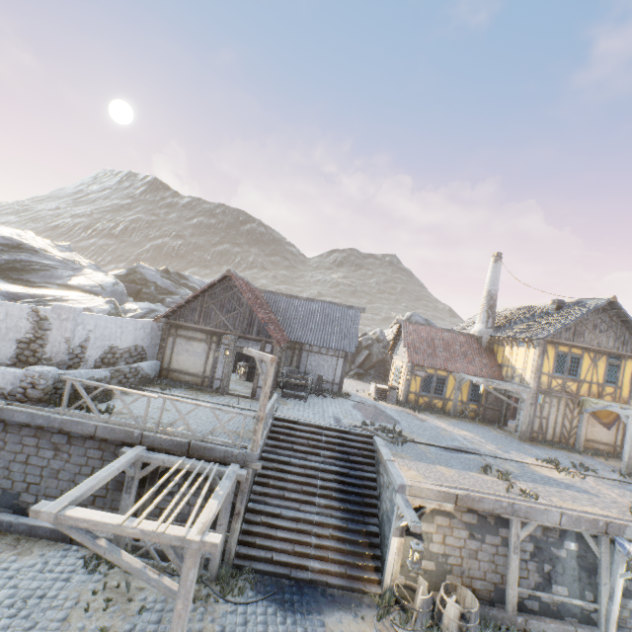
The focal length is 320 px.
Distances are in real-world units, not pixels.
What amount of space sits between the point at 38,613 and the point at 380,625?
8.17m

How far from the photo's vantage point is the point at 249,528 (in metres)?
10.0

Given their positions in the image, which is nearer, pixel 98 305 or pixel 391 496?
pixel 391 496

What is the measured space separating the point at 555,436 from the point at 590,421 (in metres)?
2.23

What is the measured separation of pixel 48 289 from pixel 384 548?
23509 millimetres

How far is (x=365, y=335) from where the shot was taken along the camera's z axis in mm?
32406

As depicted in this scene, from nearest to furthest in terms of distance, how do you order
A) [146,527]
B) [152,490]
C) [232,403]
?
[146,527] < [152,490] < [232,403]

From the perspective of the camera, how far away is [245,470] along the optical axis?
904cm

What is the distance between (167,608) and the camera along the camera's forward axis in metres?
7.72

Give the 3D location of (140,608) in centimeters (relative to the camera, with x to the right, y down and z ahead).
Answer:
(-416, 696, 751)

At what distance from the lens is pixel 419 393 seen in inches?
839

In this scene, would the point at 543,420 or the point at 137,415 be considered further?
the point at 543,420

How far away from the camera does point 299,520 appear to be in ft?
34.6

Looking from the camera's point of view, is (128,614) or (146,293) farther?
(146,293)

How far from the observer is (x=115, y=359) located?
13.4 m

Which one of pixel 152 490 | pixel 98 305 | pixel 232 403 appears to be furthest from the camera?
pixel 98 305

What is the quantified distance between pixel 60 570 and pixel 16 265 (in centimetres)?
2091

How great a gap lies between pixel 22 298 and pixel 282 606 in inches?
761

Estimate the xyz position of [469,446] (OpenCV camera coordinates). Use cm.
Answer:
(715, 609, 1471)

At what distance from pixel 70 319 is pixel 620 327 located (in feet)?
88.9

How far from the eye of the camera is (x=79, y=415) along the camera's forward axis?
9.64 meters

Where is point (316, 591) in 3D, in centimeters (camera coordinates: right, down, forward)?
(1, 789, 907)

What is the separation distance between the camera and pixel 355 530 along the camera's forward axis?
1055 centimetres
